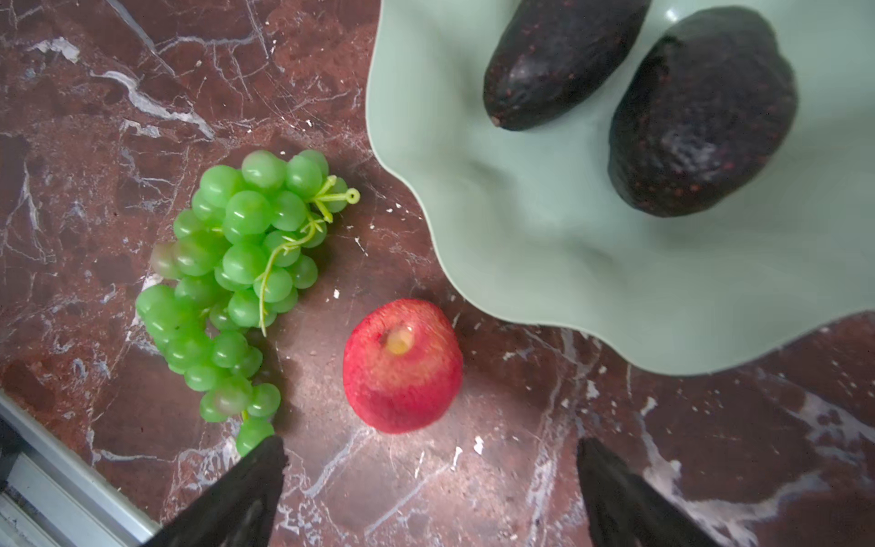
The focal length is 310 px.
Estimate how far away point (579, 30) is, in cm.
12.9
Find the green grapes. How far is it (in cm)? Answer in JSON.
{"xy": [237, 275], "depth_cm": 14.3}
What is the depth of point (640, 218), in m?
0.164
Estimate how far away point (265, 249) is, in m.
0.152
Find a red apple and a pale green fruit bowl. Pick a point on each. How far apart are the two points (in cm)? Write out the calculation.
Red apple: at (402, 367), depth: about 13.2 cm
Pale green fruit bowl: at (568, 246), depth: about 16.2 cm
Offset in the image plane: about 9.9 cm
Depth offset = 16.2 - 13.2 = 3.0 cm
Straight-line distance = sqrt(offset in the image plane^2 + depth offset^2) = sqrt(9.9^2 + 3.0^2) = 10.3 cm
